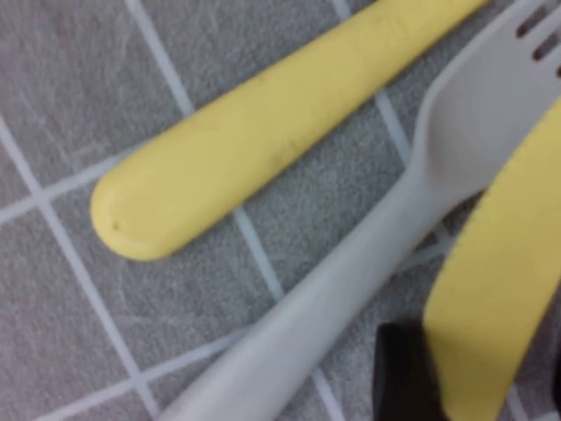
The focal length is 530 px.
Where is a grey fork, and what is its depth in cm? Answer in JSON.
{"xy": [351, 290], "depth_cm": 11.4}
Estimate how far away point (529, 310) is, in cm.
8.9
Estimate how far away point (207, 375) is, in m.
0.117
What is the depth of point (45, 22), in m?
0.111
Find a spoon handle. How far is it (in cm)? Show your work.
Pixel: (264, 149)
Edge pixels: (260, 74), (312, 145)
Size in the image = sqrt((312 - 260)**2 + (145 - 74)**2) = 88 px
True size ~ 1.8 cm
Depth = focal length * true size / size in the image = 530 * 1.8 / 88 = 10.8 cm
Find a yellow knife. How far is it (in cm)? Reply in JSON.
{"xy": [491, 290], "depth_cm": 8.9}
